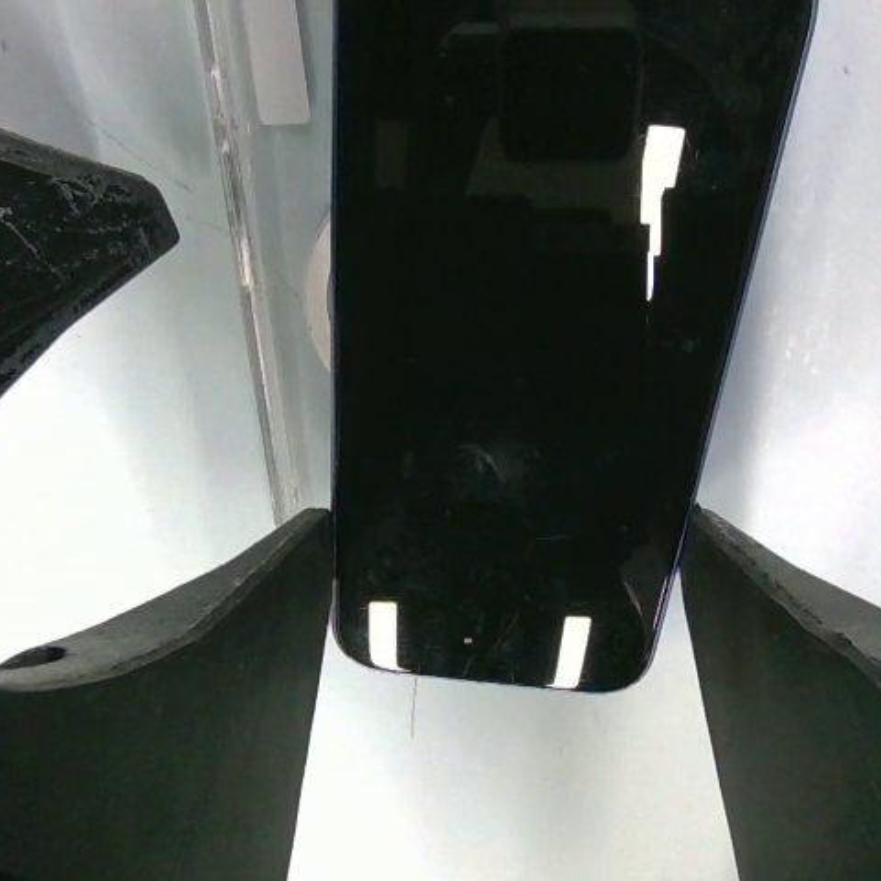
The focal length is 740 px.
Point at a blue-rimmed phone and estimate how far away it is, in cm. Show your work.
Pixel: (544, 331)
Opposite edges: (334, 345), (731, 345)
Size in the image = 731 - 334 = 397 px
True size: about 7.3 cm
Distance from the camera = focal length * true size / size in the image = 740 * 7.3 / 397 = 13.6 cm
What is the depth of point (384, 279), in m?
0.128
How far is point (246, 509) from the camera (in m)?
0.184
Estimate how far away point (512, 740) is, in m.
0.204
